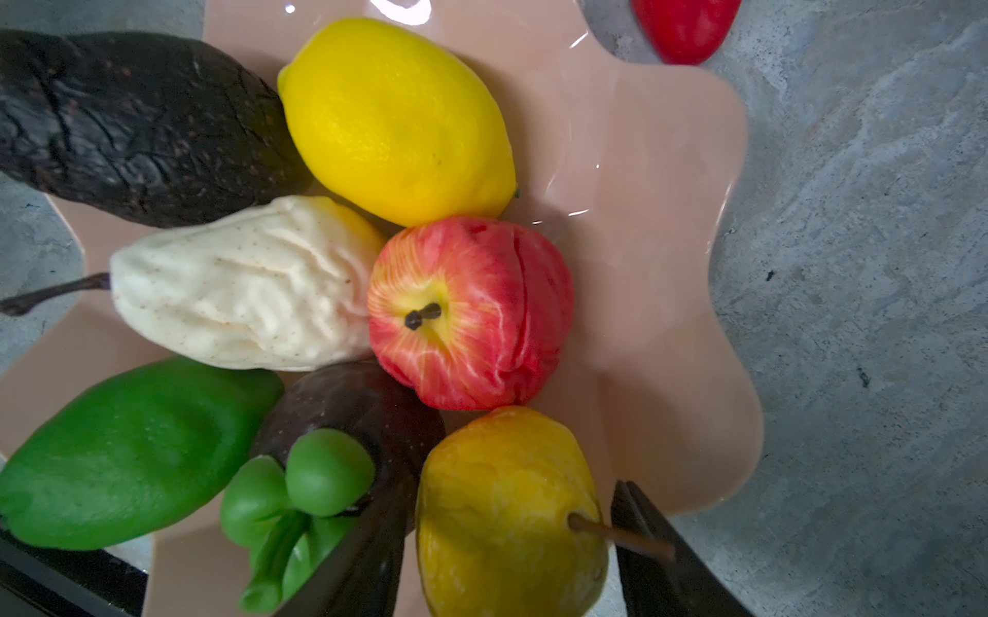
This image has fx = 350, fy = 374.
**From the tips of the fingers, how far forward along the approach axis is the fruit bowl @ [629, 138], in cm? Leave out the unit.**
8.1

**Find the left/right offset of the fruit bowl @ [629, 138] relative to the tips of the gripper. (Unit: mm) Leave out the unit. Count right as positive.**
+47

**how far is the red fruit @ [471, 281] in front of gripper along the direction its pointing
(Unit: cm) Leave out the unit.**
2.8

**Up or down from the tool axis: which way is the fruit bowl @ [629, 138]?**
up

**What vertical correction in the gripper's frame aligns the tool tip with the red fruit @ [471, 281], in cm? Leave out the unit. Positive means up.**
+4.9

